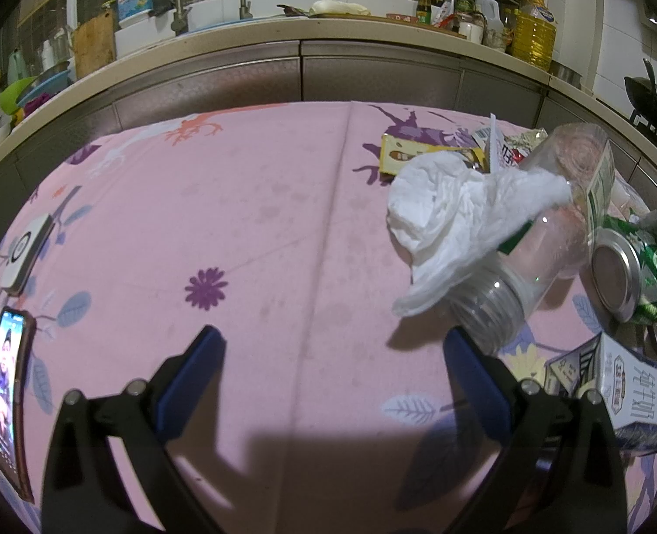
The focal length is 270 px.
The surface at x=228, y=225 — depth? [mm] 161 mm
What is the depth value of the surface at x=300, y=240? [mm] 152 mm
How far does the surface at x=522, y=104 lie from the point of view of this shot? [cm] 53.0 cm
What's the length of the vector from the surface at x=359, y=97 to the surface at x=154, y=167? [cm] 42.3 cm
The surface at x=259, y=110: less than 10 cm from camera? No
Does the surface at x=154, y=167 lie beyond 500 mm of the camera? No
